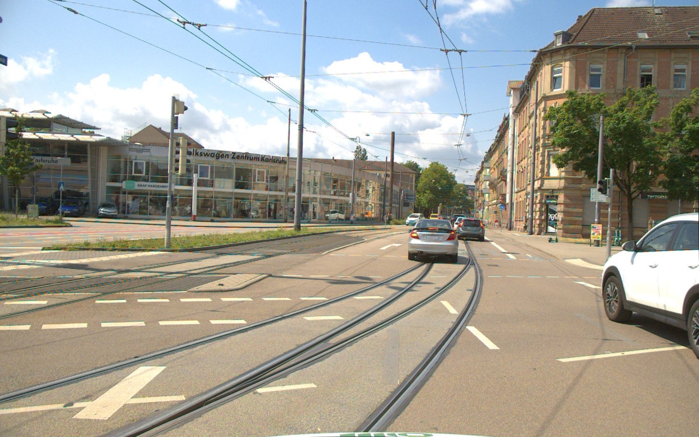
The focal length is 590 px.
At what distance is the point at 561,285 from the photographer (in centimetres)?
1341

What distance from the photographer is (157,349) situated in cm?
635

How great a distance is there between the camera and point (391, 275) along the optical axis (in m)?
14.3

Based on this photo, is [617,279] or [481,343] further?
[617,279]

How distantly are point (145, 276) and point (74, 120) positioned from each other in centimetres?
6219

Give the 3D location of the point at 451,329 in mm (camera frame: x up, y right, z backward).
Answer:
(-1479, 1319, -8008)

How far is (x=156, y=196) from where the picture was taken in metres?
61.3

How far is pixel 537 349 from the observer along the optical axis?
6810 mm

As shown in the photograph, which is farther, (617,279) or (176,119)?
(176,119)

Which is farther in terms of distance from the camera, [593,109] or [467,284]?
[593,109]

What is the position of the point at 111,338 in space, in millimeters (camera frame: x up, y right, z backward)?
(-1339, -2768, -6664)

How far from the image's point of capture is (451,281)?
44.3 feet

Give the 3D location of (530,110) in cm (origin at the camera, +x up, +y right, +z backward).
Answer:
(1011, 1788, -5986)

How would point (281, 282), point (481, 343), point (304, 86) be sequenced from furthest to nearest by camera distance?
point (304, 86) → point (281, 282) → point (481, 343)

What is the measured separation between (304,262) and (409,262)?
343cm

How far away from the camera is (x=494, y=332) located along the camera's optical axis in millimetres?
7681

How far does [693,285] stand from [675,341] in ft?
2.43

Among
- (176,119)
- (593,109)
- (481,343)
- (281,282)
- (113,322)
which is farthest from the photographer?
(593,109)

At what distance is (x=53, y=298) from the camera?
30.3 feet

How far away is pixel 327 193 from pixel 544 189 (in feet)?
102

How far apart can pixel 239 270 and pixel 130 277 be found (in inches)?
101

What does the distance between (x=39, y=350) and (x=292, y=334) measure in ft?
9.00

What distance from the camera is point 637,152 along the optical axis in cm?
3981
